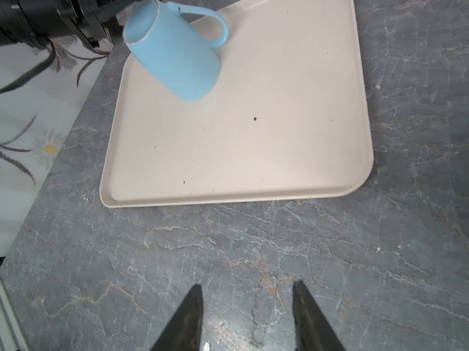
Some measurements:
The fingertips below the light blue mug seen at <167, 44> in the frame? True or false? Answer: True.
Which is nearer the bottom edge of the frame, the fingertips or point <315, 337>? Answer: Point <315, 337> is closer to the bottom edge than the fingertips.
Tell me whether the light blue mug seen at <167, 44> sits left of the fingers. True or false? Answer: True.
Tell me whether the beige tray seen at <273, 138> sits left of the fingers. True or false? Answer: False.
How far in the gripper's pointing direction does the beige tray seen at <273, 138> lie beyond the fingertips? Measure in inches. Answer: Approx. 7.6 in.
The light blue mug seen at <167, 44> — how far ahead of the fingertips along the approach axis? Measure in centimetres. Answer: Estimated 25.0 cm.
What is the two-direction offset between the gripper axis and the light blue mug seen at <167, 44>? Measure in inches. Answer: Shift 3.6 in left and 3.0 in up.
